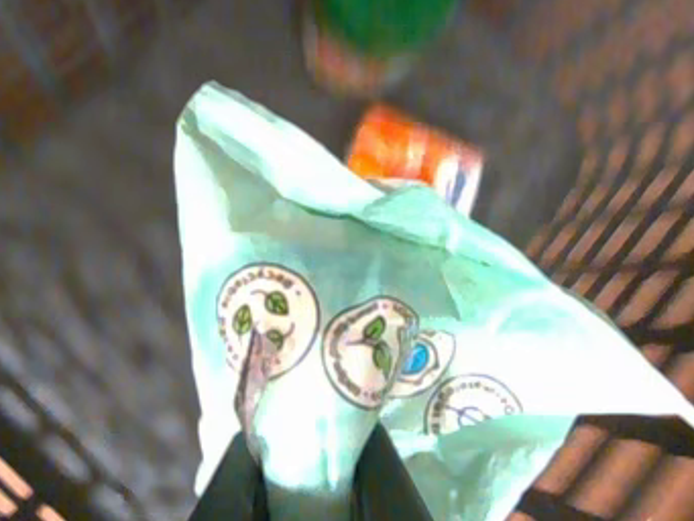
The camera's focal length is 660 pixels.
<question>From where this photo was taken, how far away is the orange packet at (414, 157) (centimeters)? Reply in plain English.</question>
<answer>About 36.5 centimeters from the camera.</answer>
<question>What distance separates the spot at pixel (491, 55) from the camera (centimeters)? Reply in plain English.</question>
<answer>Roughly 40.4 centimeters.</answer>
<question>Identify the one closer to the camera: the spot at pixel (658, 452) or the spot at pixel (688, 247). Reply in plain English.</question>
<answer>The spot at pixel (658, 452), by the look of it.</answer>
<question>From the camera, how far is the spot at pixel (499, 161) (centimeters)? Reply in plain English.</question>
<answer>40.4 centimeters from the camera.</answer>
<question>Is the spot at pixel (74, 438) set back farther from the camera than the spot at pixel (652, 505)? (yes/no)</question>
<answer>Yes.</answer>
